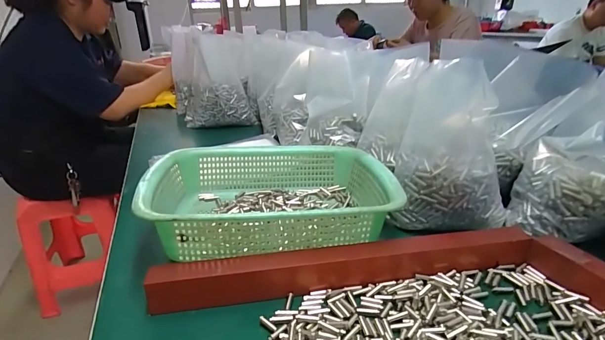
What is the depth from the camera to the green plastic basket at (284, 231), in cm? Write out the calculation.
Edge pixels: (131, 207), (406, 198)
Real size across the line of sight ≈ 36.0 cm
Size in the image = √((406 − 131)² + (207 − 198)²) = 275 px
Focal length ≈ 350 px
Distance from the camera = focal length × real size / size in the image = 350 × 36.0 / 275 = 45.8 cm
